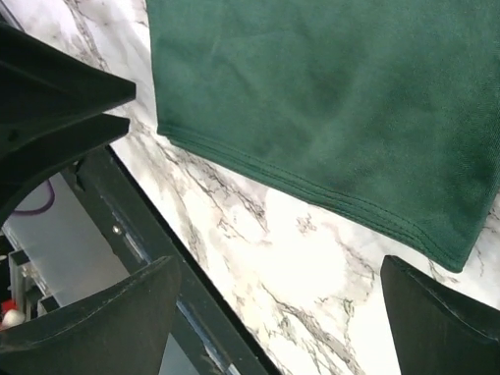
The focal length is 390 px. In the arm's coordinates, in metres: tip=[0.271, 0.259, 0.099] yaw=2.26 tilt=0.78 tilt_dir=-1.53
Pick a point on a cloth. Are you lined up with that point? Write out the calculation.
Cloth: at (373, 98)
Spot straight below the gripper: (378, 199)
Error right in the image ≈ -0.006 m
Error up in the image ≈ 0.052 m
Image right, in the arm's axes = (cos(yaw), sin(yaw)) = (cos(2.26), sin(2.26)) = (-0.636, 0.772)
Image up, in the arm's axes = (-sin(yaw), cos(yaw)) = (-0.772, -0.636)
Move = error right * image right + error up * image up = -0.006 * (-0.636, 0.772) + 0.052 * (-0.772, -0.636) = (-0.036, -0.038) m
Target = tip + move = (0.271, 0.259) + (-0.036, -0.038) = (0.235, 0.221) m
Length of the move = sqrt((-0.036)^2 + (-0.038)^2) = 0.052 m
Lined up (within 0.02 m)? 0.052 >= 0.02, so no
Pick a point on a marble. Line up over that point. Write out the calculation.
Marble: at (295, 266)
Spot straight below the gripper: (378, 199)
Error right in the image ≈ -0.063 m
Error up in the image ≈ -0.069 m
Image right, in the arm's axes = (cos(yaw), sin(yaw)) = (cos(2.26), sin(2.26)) = (-0.636, 0.772)
Image up, in the arm's axes = (-sin(yaw), cos(yaw)) = (-0.772, -0.636)
Move = error right * image right + error up * image up = -0.063 * (-0.636, 0.772) + (-0.069) * (-0.772, -0.636) = (0.093, -0.005) m
Target = tip + move = (0.271, 0.259) + (0.093, -0.005) = (0.364, 0.254) m
Length of the move = sqrt(0.093^2 + (-0.005)^2) = 0.093 m
Already lined up (within 0.02 m)? 0.093 >= 0.02, so no
